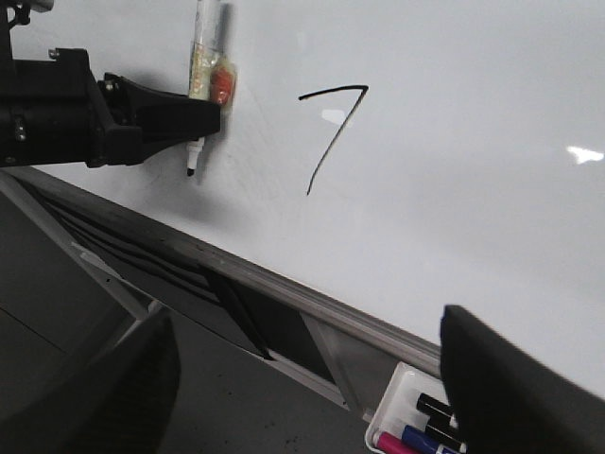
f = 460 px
The extra depth of the spot at (249, 389) over the spot at (554, 264) is 996 mm.
The Euclidean distance from the spot at (528, 262) to the spot at (303, 420) measures 1028 mm.
Looking through the camera, the spot at (155, 121) is about 298 mm away.
From the viewpoint of this photo, the spot at (528, 262) is 248 mm away.
Measured in 3D, the distance from the spot at (366, 341) to the spot at (232, 277) is 123 mm.
Of the spot at (303, 420) and the spot at (366, 341), the one with the larger depth is the spot at (303, 420).
The camera's distance to the spot at (232, 277) comes out to 374 mm.
The spot at (554, 264) and the spot at (155, 121) are 247 mm apart.
